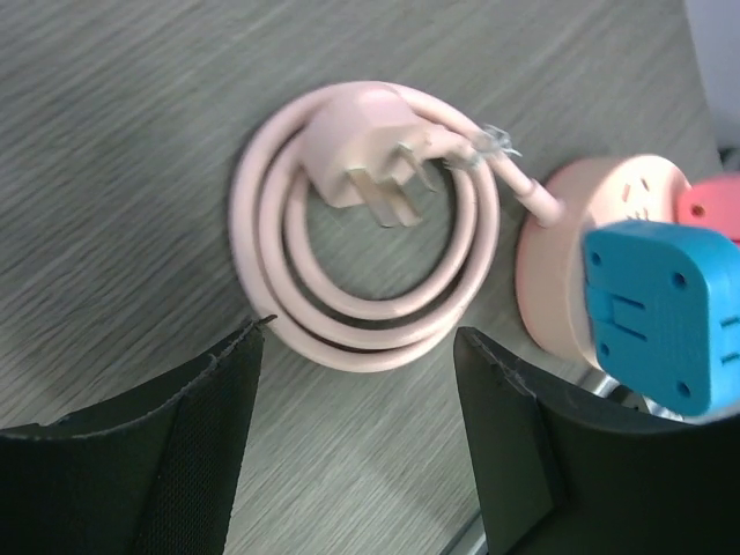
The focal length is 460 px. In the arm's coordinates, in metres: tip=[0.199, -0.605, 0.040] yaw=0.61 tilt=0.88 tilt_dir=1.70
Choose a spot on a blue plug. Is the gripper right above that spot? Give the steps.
Blue plug: at (661, 280)
Going straight down, the gripper lands at: (337, 325)
Offset right in the image ≈ 0.091 m
Offset up in the image ≈ 0.018 m
Image right, in the arm's axes = (cos(yaw), sin(yaw)) = (cos(0.61), sin(0.61)) = (0.820, 0.573)
Image up, in the arm's axes = (-sin(yaw), cos(yaw)) = (-0.573, 0.820)
Move = offset right × image right + offset up × image up = 0.091 × (0.820, 0.573) + 0.018 × (-0.573, 0.820) = (0.064, 0.067) m
Target = tip + move = (0.199, -0.605) + (0.064, 0.067) = (0.263, -0.538) m
Distance to move = √(0.064² + 0.067²) = 0.093 m
Lined up (within 0.02 m)? 0.093 ≥ 0.02, so no
